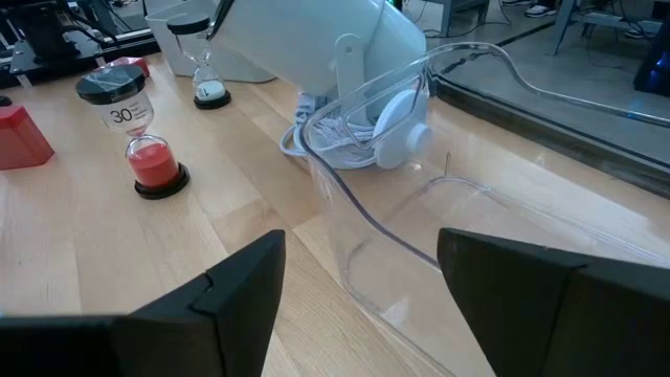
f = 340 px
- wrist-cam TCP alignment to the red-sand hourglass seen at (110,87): Left 16.6 centimetres, up 3.8 centimetres
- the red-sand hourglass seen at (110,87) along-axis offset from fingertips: 15.0 centimetres
